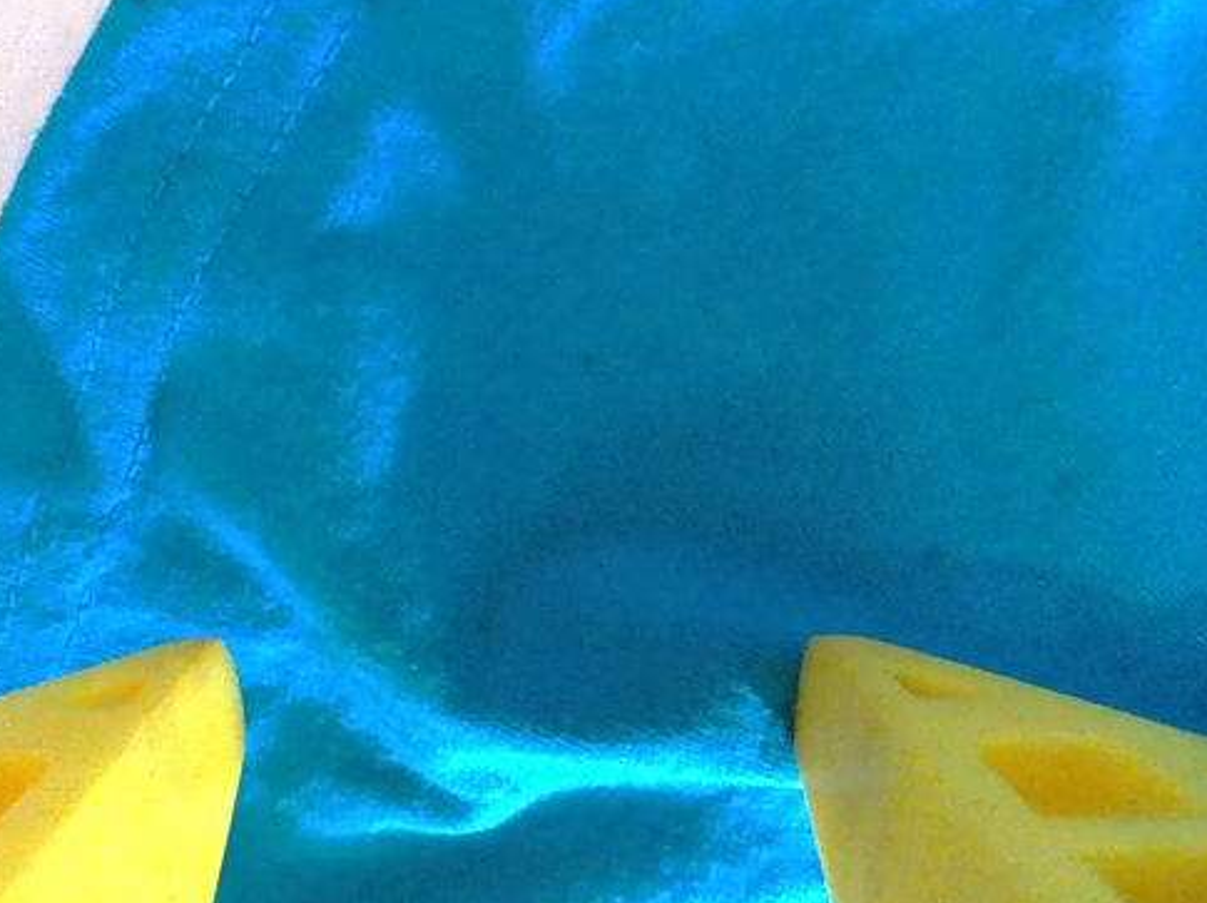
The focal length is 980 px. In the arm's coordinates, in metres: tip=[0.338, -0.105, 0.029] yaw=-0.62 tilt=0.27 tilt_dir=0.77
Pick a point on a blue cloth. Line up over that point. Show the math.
Blue cloth: at (645, 210)
Going straight down, the gripper lands at: (516, 674)
Error right in the picture ≈ 0.013 m
Error up in the picture ≈ 0.046 m
Picture right, in the arm's axes = (cos(yaw), sin(yaw)) = (cos(-0.62), sin(-0.62)) = (0.814, -0.581)
Picture up, in the arm's axes = (-sin(yaw), cos(yaw)) = (0.581, 0.814)
Move = error right · picture right + error up · picture up = 0.013 · (0.814, -0.581) + 0.046 · (0.581, 0.814) = (0.037, 0.030) m
New position = tip + move = (0.338, -0.105) + (0.037, 0.030) = (0.375, -0.075) m
Length of the move = √(0.037² + 0.030²) = 0.048 m
Lined up already (within 0.02 m)? 0.048 ≥ 0.02, so no
